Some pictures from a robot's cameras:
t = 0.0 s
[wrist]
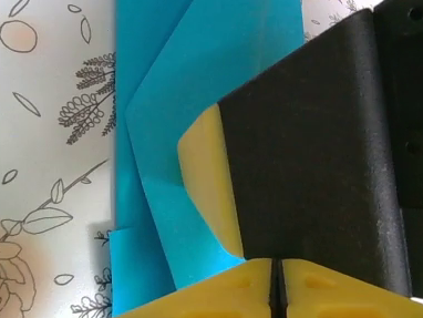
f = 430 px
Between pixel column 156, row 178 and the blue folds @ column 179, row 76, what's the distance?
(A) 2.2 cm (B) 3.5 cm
B
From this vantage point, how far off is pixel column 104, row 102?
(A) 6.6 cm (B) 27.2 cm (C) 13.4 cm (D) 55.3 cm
C
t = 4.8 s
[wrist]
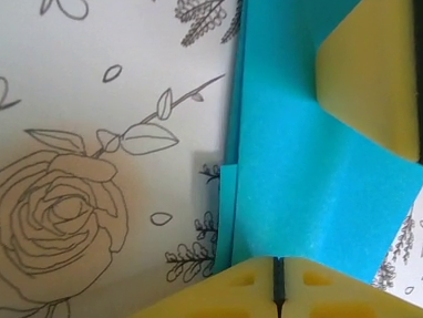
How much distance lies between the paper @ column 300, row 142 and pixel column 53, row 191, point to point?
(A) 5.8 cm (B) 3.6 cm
A
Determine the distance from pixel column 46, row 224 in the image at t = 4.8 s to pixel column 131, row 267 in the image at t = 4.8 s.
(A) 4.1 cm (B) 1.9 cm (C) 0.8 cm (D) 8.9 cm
B
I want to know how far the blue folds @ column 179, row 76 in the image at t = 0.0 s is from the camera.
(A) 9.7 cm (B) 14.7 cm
B
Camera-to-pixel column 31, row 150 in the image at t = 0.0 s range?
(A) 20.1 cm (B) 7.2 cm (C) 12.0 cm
C
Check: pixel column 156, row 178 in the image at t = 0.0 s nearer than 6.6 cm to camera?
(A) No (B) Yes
A
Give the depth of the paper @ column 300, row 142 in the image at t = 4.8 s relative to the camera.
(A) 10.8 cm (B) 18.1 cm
A
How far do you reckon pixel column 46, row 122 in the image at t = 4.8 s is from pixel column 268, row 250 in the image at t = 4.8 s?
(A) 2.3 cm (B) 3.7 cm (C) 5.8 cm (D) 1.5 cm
C
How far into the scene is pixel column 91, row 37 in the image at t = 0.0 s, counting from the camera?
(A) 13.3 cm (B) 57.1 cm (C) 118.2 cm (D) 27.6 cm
A
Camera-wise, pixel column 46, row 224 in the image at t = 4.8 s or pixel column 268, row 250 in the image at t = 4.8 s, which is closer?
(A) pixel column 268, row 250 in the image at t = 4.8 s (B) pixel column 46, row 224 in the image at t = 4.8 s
B
